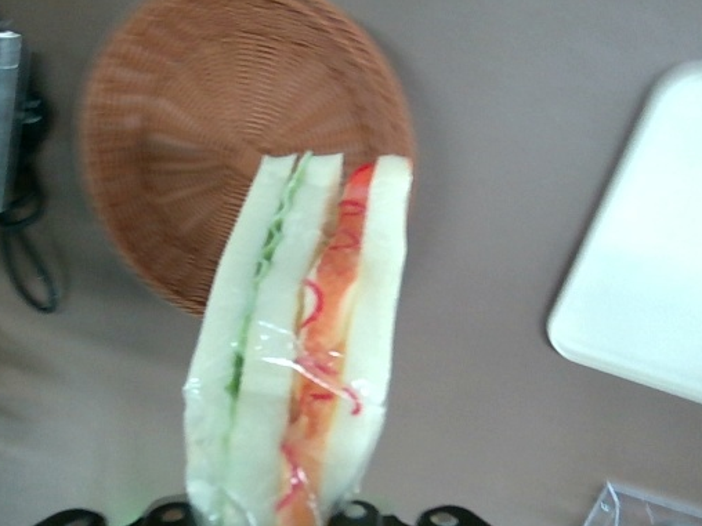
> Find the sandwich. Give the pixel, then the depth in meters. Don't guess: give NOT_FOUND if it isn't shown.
<296, 369>, 0.12 m
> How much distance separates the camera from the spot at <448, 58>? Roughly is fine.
0.46 m
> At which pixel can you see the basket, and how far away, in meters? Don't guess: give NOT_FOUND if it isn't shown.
<212, 106>, 0.48 m
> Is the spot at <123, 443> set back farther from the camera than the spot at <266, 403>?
yes
